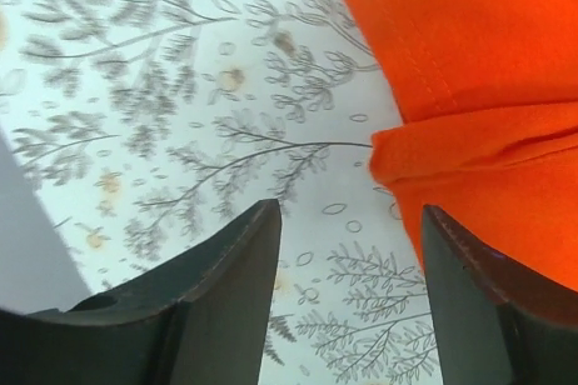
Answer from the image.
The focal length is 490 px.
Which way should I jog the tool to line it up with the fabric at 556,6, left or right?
right
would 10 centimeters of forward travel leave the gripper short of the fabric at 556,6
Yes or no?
no
